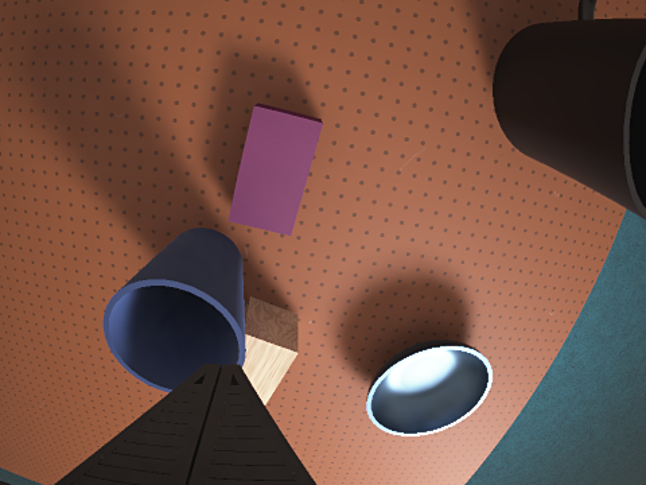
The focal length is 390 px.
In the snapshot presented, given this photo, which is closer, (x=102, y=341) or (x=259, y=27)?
(x=259, y=27)

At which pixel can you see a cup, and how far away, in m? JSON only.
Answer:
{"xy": [176, 318], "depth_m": 0.214}

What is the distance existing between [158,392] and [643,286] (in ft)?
5.887

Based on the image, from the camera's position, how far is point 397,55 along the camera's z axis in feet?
0.620

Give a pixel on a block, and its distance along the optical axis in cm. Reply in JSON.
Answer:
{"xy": [273, 169], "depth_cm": 19.4}

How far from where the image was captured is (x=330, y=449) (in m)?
0.322

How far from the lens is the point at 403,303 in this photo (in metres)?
0.256

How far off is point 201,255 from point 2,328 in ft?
0.764

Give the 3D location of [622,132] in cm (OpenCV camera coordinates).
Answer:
(10.5, -3.8, 10.5)

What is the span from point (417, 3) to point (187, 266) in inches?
6.95

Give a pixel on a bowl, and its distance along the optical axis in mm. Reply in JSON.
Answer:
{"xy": [428, 387], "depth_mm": 288}

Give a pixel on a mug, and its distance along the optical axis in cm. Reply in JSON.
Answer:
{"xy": [588, 101], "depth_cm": 12.0}

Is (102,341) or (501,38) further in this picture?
(102,341)

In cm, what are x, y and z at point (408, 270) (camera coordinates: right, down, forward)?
(5.4, 1.7, 24.5)

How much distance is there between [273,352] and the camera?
21.8 centimetres

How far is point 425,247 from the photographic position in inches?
9.39

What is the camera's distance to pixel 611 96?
4.21 inches

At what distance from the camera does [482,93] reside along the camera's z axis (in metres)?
0.199

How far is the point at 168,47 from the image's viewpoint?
0.178m

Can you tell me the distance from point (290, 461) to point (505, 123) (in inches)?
7.96

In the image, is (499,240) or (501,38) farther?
(499,240)
